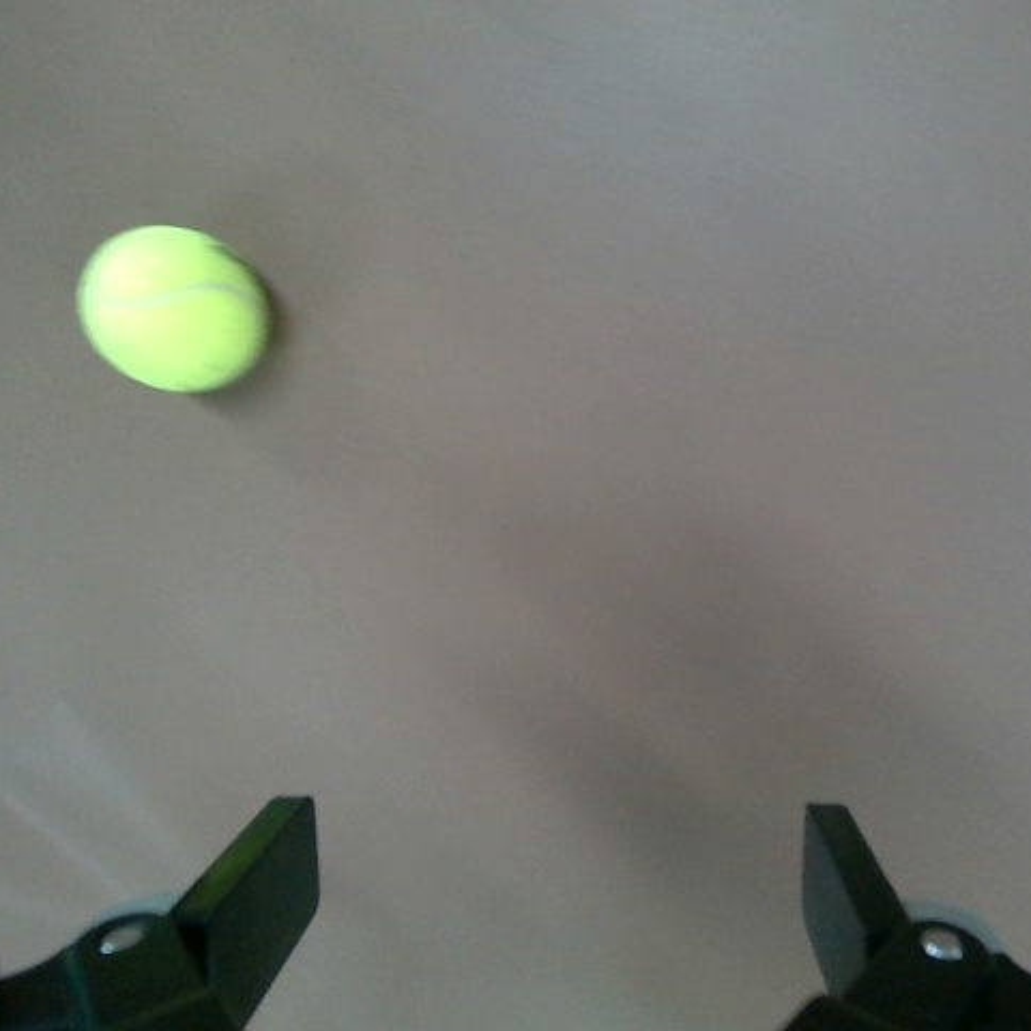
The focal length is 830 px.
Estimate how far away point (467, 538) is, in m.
0.412
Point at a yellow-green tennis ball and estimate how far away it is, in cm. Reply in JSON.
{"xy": [170, 306], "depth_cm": 33.5}
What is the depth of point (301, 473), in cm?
41.0
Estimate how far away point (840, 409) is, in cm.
37.6
